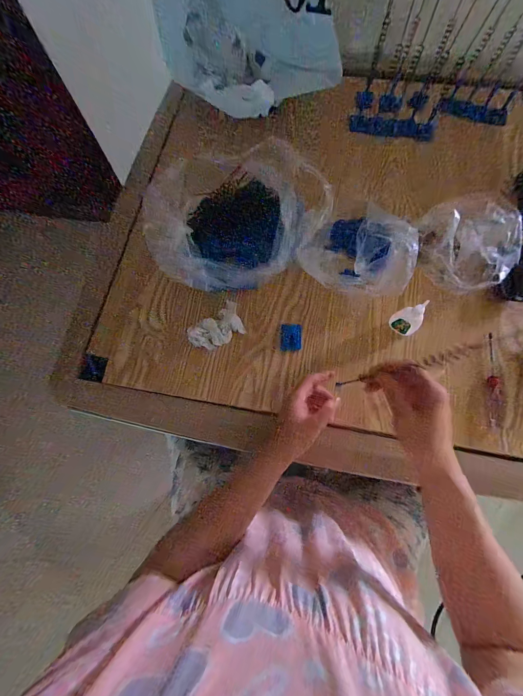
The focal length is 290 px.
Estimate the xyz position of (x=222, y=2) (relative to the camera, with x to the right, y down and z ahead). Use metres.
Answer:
(-0.074, -0.649, 0.548)

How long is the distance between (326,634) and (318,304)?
0.42 meters

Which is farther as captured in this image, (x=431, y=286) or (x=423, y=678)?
(x=431, y=286)

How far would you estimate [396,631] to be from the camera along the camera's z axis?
0.854 ft

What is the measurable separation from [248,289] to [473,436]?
16.47 inches

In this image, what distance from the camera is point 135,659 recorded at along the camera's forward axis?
220 millimetres

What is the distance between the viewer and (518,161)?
0.65 metres

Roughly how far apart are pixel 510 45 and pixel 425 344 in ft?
2.02

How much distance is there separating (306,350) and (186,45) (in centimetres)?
61.7

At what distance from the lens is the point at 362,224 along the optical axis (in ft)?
1.57

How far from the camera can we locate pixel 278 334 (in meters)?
0.49

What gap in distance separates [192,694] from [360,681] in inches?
4.87

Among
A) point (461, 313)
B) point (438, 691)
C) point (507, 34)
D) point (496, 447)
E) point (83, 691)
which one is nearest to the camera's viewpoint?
point (83, 691)

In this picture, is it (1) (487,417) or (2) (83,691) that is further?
(1) (487,417)

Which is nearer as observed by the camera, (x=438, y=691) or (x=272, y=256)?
(x=438, y=691)

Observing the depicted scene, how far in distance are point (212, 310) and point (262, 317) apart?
0.09m

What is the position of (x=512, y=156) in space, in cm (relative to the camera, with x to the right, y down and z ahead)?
(55.5, -42.5, 64.7)

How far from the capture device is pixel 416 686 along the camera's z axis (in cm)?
22.0

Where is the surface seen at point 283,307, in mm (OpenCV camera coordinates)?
(38, -71, 509)

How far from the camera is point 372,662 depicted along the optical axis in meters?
0.23

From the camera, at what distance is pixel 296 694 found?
209 millimetres

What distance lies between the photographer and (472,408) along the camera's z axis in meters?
0.45

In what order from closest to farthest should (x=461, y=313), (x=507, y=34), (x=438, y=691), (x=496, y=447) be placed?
1. (x=438, y=691)
2. (x=496, y=447)
3. (x=461, y=313)
4. (x=507, y=34)
